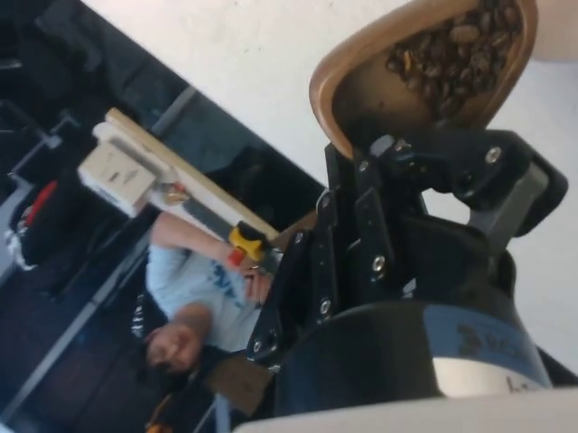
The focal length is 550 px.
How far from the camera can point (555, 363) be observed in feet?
2.55

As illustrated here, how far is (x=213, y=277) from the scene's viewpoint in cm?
196.4

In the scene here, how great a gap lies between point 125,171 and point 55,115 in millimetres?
1740

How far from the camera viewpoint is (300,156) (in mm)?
705

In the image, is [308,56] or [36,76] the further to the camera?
[36,76]

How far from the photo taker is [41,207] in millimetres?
2549

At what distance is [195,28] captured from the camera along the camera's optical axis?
0.59 m

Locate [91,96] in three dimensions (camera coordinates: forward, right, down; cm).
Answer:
(268.6, -96.9, -62.8)

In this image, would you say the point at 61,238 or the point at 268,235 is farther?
the point at 61,238

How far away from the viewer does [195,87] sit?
2.355 ft

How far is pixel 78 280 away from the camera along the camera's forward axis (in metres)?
4.40

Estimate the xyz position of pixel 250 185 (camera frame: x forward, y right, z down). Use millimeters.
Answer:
(1496, -111, -111)

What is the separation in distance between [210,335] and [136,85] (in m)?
1.01

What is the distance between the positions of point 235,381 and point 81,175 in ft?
7.55

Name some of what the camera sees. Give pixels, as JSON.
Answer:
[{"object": "cup", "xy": [424, 62]}]

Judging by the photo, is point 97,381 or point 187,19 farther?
point 97,381

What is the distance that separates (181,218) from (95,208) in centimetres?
113.2

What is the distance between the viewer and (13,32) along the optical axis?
2.50 meters
